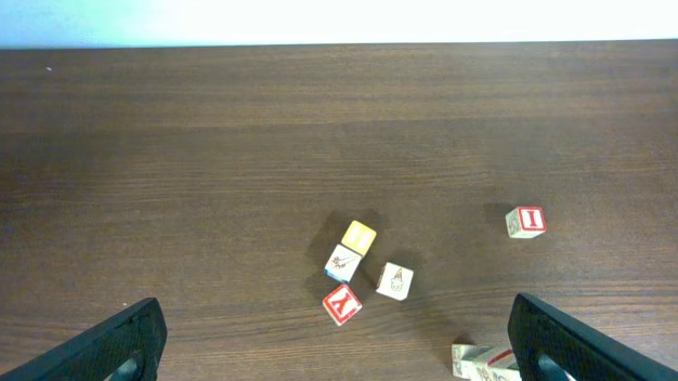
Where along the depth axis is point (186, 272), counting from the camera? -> 15.6 inches.
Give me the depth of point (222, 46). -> 21.0 inches.
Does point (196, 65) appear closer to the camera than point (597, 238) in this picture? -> No.
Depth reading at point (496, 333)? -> 15.2 inches.
